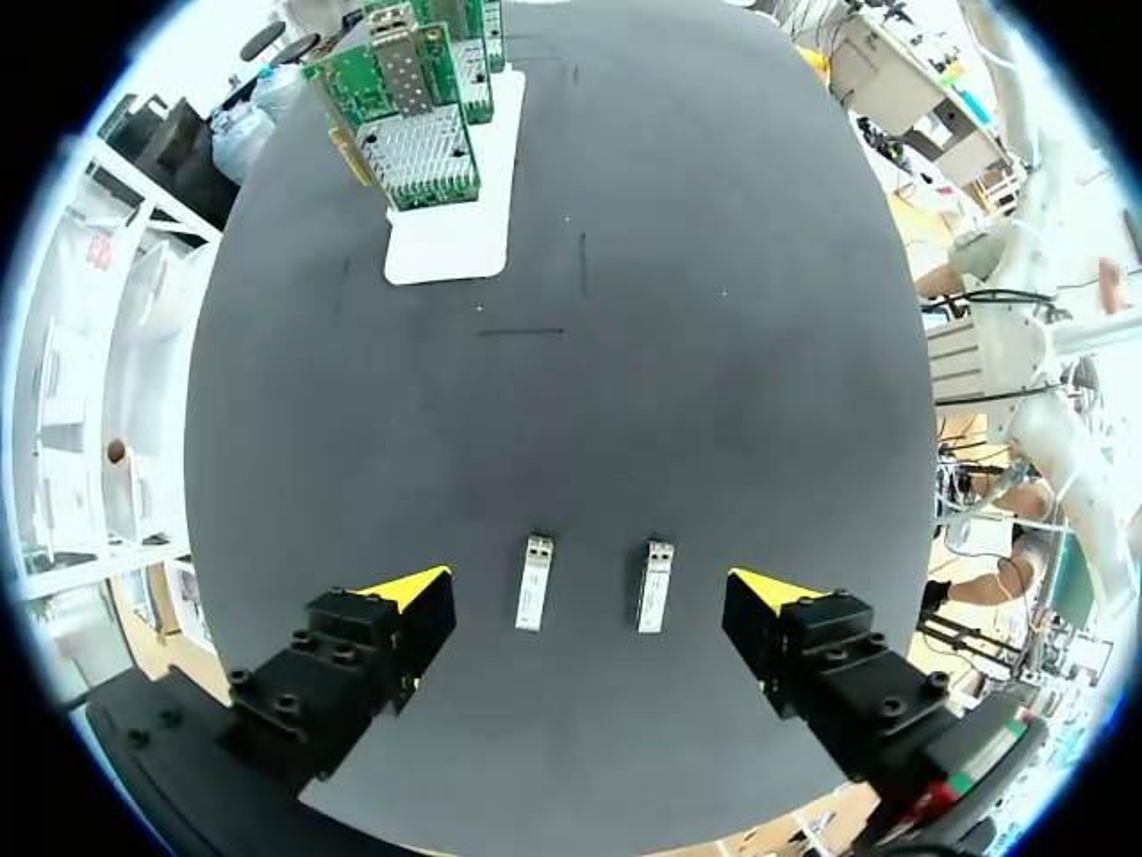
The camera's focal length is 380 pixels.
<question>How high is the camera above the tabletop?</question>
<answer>About 210mm</answer>
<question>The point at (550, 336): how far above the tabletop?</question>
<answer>About 0mm</answer>
